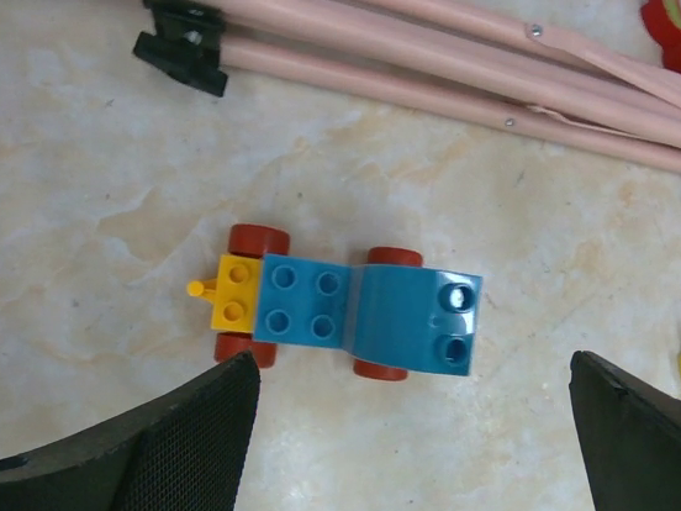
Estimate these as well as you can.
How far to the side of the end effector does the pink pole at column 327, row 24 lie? 3.6 centimeters left
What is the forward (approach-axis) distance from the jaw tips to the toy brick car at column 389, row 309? 2.3 centimeters
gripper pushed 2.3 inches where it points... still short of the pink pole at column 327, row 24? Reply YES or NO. YES
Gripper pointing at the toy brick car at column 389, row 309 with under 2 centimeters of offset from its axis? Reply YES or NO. YES
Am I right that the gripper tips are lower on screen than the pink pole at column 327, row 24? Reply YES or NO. YES
